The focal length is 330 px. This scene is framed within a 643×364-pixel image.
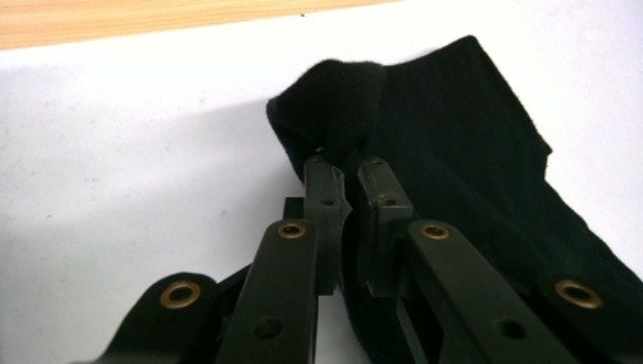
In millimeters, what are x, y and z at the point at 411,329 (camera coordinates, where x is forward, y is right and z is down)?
(72, 20, 32)

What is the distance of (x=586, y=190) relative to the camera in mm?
216

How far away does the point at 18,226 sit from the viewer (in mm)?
138

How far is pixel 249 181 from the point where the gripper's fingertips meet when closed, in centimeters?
7.2

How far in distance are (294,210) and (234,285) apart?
0.112 ft

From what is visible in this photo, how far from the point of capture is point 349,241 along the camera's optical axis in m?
0.107

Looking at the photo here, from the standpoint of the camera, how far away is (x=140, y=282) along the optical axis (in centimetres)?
14.2

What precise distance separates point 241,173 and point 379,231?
10.3 centimetres

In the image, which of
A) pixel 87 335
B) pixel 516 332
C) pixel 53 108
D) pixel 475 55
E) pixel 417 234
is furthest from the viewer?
pixel 475 55

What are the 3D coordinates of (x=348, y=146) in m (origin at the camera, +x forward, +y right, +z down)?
(0.117, 0.009, -0.013)

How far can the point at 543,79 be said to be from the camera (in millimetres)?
240

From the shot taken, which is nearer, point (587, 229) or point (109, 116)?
point (109, 116)

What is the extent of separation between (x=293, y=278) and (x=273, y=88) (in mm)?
146

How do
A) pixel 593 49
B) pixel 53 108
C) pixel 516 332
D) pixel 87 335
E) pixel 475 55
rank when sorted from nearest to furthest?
pixel 516 332
pixel 87 335
pixel 53 108
pixel 475 55
pixel 593 49

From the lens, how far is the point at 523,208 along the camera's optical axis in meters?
0.197

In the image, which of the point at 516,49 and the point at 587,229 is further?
the point at 516,49

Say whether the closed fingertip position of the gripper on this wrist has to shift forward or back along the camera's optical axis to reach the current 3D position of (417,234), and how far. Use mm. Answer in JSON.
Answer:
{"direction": "back", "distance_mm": 37}

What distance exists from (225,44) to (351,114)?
0.111m

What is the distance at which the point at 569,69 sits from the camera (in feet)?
0.820

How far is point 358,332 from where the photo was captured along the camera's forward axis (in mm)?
141

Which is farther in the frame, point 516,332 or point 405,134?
point 405,134

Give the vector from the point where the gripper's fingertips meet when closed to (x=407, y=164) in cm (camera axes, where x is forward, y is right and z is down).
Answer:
(7.4, 3.8, -1.2)

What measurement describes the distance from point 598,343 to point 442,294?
0.022 metres

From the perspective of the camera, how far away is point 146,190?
0.506 ft

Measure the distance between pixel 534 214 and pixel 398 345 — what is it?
0.406 ft

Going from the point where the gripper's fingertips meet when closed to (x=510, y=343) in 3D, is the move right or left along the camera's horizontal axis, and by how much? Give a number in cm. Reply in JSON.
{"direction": "right", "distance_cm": 1.7}

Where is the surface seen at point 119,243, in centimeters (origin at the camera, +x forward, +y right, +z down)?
(14.5, -9.0, 2.7)
